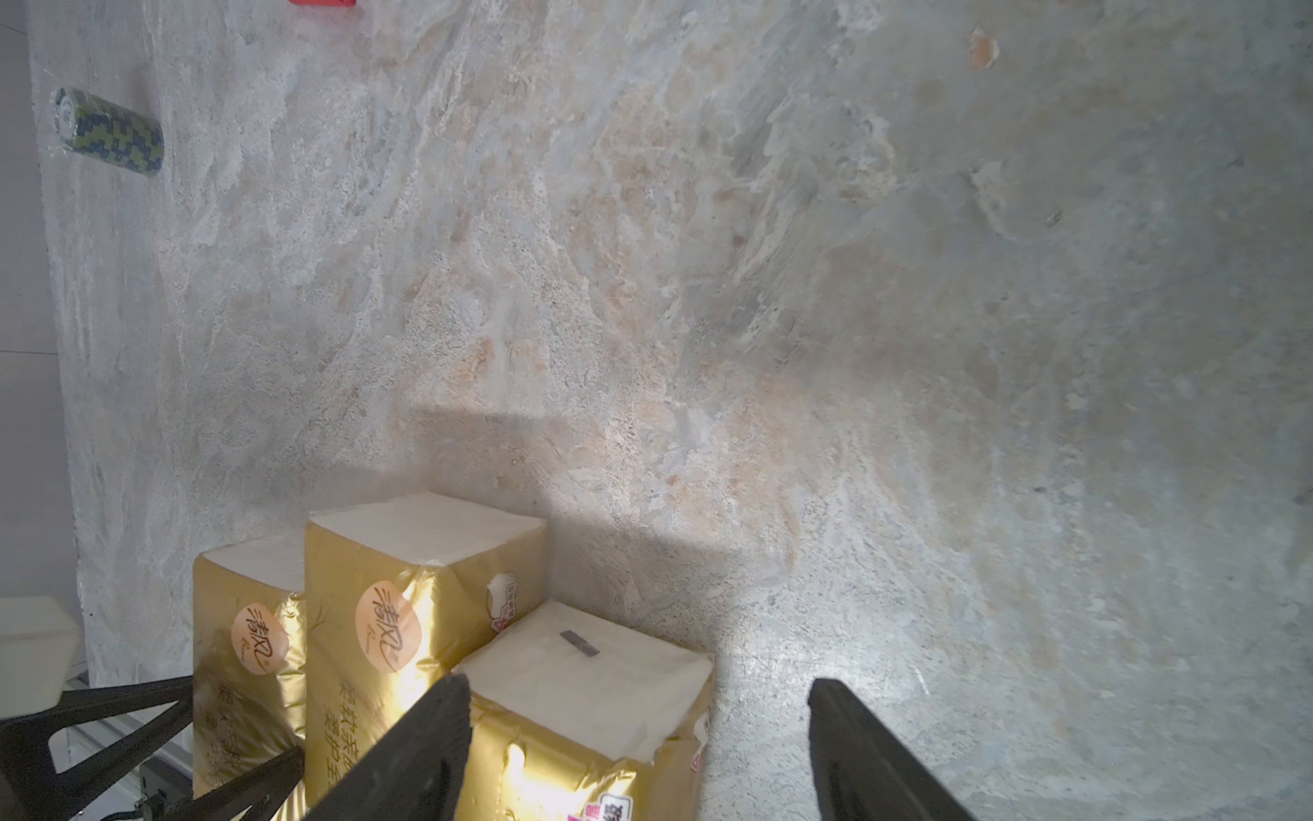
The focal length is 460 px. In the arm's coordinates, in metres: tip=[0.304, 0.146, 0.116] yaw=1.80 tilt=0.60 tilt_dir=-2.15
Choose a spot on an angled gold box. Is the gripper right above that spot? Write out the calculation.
Angled gold box: pixel (426, 568)
Spot straight below the gripper: (746, 557)
Offset right in the image ≈ -0.098 m
Offset up in the image ≈ 0.002 m
Image right, in the arm's axes = (cos(yaw), sin(yaw)) = (cos(1.80), sin(1.80)) = (-0.227, 0.974)
Image up, in the arm's axes = (-sin(yaw), cos(yaw)) = (-0.974, -0.227)
Move = offset right × image right + offset up × image up = -0.098 × (-0.227, 0.974) + 0.002 × (-0.974, -0.227) = (0.020, -0.096) m
New position = tip + move = (0.304, 0.146) + (0.020, -0.096) = (0.324, 0.050) m
Distance to move = √(0.020² + (-0.096)²) = 0.098 m
Lined up (within 0.02 m)? 0.098 ≥ 0.02, so no
